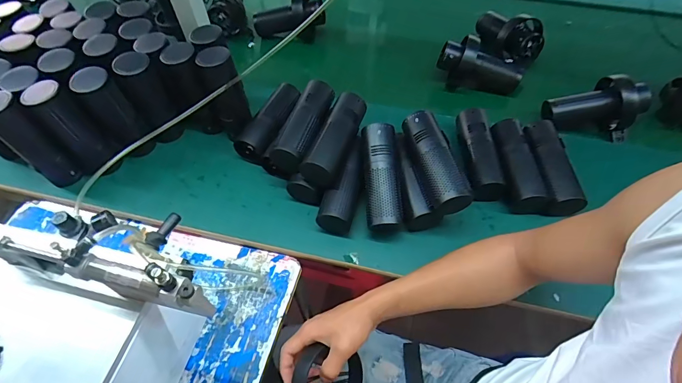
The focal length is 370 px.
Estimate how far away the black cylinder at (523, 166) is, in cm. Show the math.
Opposite edges: (509, 118), (531, 213)
Physical size ≈ 16.3 cm
Apparent size = √((531 - 509)² + (213 - 118)²) = 98 px
Depth = focal length × physical size / apparent size = 370 × 16.3 / 98 = 61.5 cm
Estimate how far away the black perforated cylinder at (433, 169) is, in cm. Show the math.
Opposite edges: (411, 113), (459, 211)
Physical size ≈ 16.7 cm
Apparent size = √((459 - 411)² + (211 - 113)²) = 109 px
Depth = focal length × physical size / apparent size = 370 × 16.7 / 109 = 56.7 cm
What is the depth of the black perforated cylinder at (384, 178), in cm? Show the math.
Opposite edges: (378, 122), (385, 234)
Physical size ≈ 17.8 cm
Apparent size = √((385 - 378)² + (234 - 122)²) = 112 px
Depth = focal length × physical size / apparent size = 370 × 17.8 / 112 = 58.8 cm
